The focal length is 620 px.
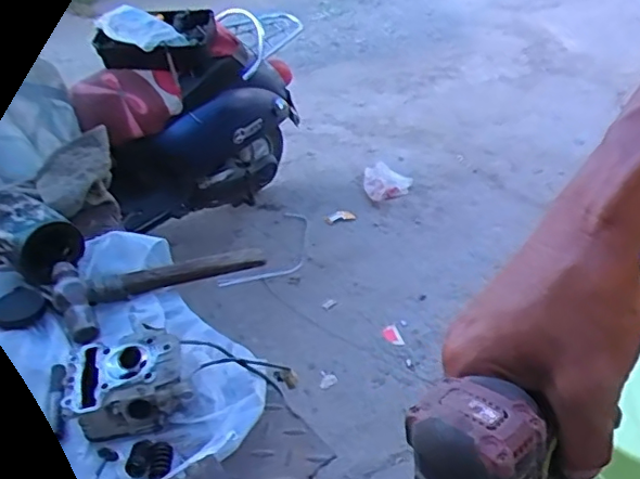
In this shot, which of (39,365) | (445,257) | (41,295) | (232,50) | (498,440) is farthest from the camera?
(445,257)

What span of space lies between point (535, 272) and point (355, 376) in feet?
4.407

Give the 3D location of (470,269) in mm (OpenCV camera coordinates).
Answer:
(490, 97, 2034)

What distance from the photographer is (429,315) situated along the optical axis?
175.6cm

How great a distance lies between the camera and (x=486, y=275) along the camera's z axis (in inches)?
79.65

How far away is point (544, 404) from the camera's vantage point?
0.291 m

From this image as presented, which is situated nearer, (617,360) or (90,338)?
(617,360)

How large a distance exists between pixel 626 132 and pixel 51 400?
64.2 centimetres

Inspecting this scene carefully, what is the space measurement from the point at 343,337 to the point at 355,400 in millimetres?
190

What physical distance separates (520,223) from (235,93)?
1.141 m

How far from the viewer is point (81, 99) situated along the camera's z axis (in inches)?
58.67

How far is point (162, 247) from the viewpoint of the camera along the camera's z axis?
2.887 ft

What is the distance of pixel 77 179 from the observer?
2.941 ft

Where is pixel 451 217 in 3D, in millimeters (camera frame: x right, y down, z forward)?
(457, -77, 2165)

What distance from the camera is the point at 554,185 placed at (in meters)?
2.441

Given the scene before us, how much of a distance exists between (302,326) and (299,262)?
29.2 cm

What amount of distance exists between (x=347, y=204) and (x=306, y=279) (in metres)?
0.412

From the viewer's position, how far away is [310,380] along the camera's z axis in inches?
61.61

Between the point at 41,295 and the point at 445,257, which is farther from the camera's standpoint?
the point at 445,257

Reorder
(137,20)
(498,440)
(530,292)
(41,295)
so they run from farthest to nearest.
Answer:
(137,20), (41,295), (530,292), (498,440)

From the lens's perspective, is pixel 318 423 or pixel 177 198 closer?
pixel 318 423

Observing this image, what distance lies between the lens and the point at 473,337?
0.965 ft

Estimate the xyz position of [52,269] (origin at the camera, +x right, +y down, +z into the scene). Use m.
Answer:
(-0.352, 0.039, 0.822)
